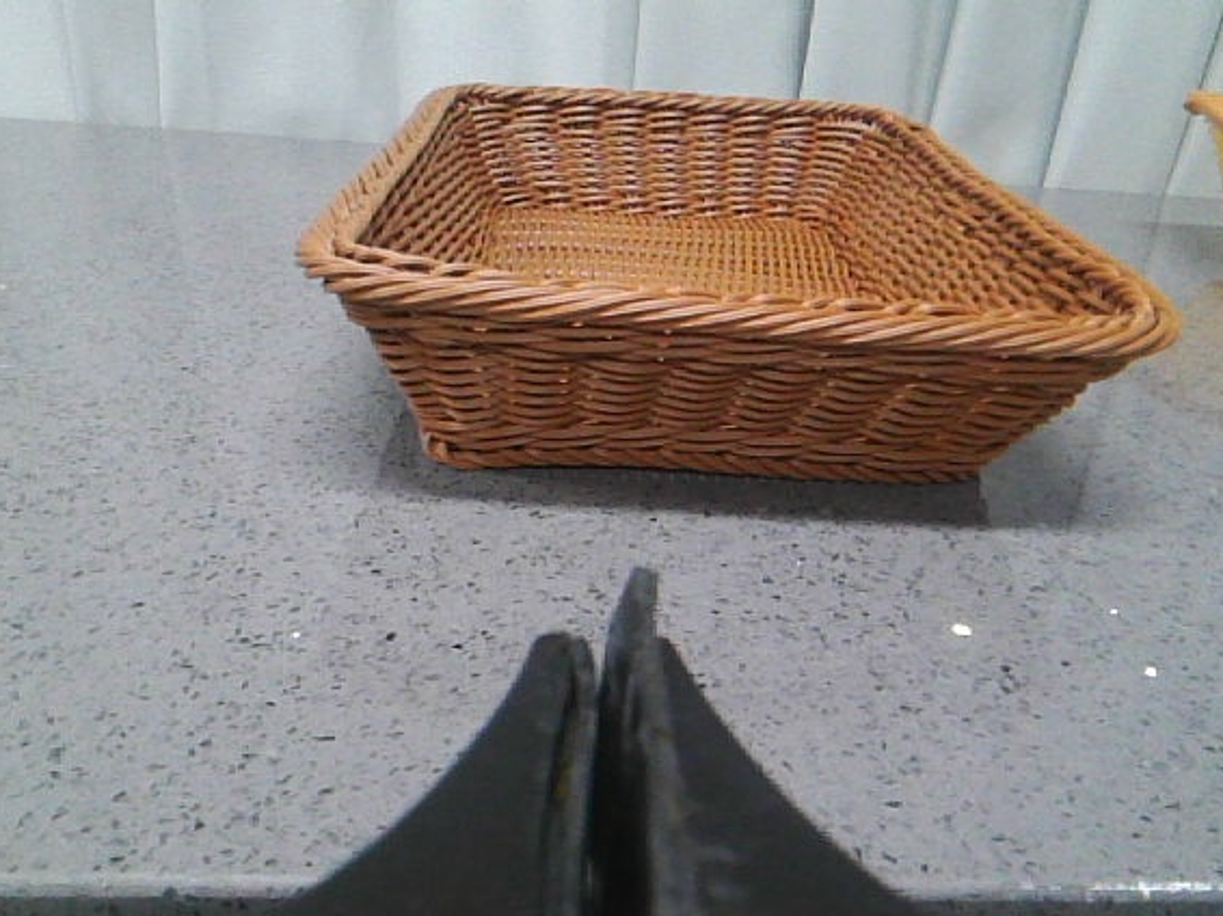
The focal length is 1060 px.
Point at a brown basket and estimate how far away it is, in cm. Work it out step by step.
Position in the image: (727, 355)
Edge pixels: (304, 270), (1166, 298)
Apparent span = √((1166 − 304)² + (298 − 270)²) = 862 px
Physical span ≈ 23.4 cm
Distance from the camera = focal length × physical span / apparent span = 1060 × 23.4 / 862 = 28.8 cm
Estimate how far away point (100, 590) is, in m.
0.250
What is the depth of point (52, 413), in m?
0.332
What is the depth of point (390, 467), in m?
0.314
